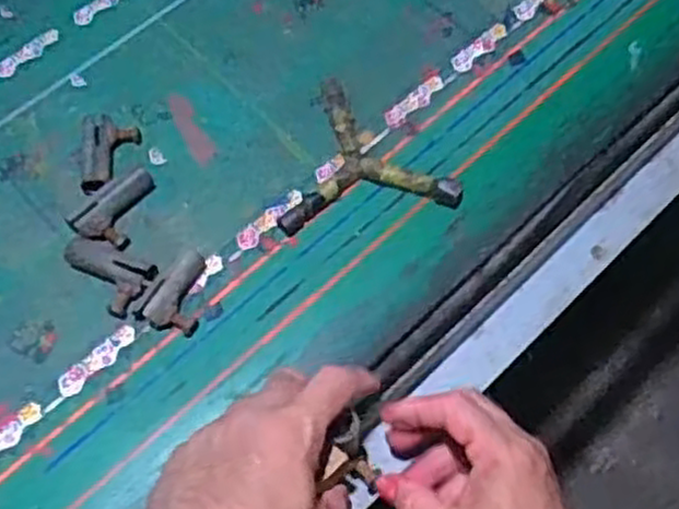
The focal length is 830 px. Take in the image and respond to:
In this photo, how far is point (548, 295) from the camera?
576 millimetres

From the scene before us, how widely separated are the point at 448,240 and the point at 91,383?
26.4 centimetres

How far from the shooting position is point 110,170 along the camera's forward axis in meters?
0.61

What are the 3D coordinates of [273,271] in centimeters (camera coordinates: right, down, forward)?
(-4.6, 1.2, 58.3)

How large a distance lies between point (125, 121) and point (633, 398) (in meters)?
1.06

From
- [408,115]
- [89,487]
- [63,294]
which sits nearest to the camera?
[89,487]

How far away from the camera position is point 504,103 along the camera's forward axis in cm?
64.3

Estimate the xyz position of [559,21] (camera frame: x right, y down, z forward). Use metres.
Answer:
(0.179, -0.190, 0.674)

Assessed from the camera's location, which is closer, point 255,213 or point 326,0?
point 255,213

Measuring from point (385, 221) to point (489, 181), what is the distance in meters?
0.09

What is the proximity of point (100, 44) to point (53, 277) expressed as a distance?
0.682 ft

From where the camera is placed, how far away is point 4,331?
56.4cm

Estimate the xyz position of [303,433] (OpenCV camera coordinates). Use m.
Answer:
(-0.018, 0.092, 0.426)

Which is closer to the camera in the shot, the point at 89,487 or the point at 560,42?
the point at 89,487

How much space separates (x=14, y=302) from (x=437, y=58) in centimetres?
36.7

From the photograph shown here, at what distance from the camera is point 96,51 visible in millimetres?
671

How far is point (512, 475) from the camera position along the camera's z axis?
433 mm

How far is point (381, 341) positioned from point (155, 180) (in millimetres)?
203

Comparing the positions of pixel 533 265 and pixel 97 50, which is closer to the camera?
pixel 533 265

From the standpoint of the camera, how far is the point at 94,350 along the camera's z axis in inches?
22.01

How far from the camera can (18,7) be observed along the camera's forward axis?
27.33 inches

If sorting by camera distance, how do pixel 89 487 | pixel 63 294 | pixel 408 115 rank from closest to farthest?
pixel 89 487, pixel 63 294, pixel 408 115

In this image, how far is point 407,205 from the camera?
1.975 feet
